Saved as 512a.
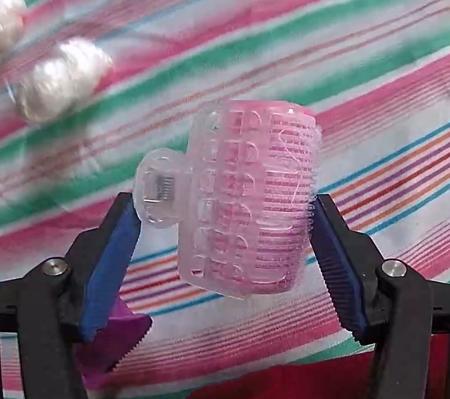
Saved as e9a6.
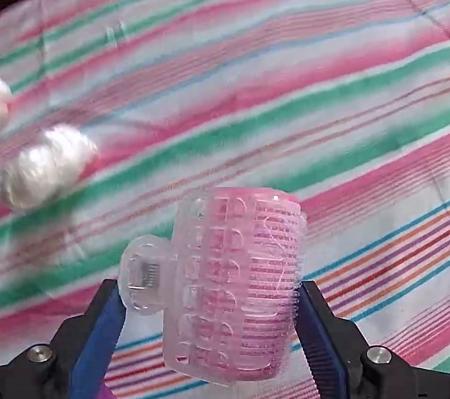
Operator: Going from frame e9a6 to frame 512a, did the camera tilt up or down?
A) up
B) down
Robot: B
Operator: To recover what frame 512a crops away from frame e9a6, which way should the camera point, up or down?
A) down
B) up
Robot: B
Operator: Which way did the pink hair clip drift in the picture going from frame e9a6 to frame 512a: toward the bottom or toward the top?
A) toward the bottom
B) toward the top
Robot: B
